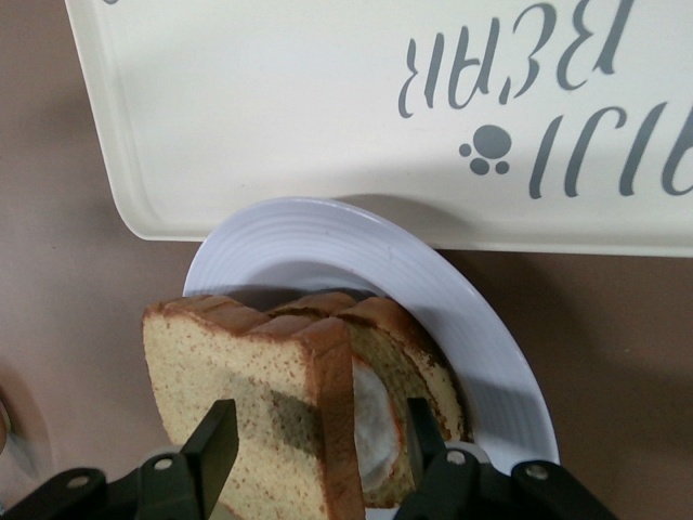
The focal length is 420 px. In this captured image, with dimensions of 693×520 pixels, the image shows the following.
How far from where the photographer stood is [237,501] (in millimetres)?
180

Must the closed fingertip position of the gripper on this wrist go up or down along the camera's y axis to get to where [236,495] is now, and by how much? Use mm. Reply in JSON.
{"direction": "down", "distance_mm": 41}

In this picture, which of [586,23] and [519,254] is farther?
[519,254]

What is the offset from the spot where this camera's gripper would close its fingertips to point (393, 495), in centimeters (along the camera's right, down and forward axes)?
(3.0, 4.2, 1.8)

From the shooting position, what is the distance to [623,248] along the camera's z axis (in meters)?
0.140

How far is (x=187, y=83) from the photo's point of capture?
24.1cm

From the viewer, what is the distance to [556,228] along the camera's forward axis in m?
0.152

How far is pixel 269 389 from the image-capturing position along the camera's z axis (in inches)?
5.66

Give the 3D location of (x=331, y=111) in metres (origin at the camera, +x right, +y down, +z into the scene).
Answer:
(-0.008, -0.069, 0.192)

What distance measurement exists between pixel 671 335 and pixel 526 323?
0.047m

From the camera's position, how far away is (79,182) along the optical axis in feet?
1.154

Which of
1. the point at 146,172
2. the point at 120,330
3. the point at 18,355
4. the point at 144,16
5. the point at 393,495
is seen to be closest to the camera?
the point at 393,495

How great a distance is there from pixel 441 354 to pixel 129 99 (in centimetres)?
25.9

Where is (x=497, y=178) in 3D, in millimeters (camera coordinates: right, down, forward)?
(56, -32, 159)

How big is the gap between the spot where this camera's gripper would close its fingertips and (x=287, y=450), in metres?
0.022

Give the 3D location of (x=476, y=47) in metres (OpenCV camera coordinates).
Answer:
(0.047, -0.078, 0.151)

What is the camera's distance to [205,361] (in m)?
0.164

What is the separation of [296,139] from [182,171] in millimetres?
96

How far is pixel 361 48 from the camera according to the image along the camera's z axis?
177mm

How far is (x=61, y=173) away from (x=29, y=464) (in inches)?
24.30

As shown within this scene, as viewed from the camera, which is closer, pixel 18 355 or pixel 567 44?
pixel 567 44

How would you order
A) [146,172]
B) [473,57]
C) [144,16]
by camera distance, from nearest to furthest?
[473,57]
[144,16]
[146,172]

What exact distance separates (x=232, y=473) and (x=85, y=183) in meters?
0.287

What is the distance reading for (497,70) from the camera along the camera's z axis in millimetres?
150

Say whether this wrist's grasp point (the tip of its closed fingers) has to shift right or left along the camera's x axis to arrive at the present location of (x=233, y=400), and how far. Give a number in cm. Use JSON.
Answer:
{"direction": "left", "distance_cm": 3.2}

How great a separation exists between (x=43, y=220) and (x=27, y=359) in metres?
0.267
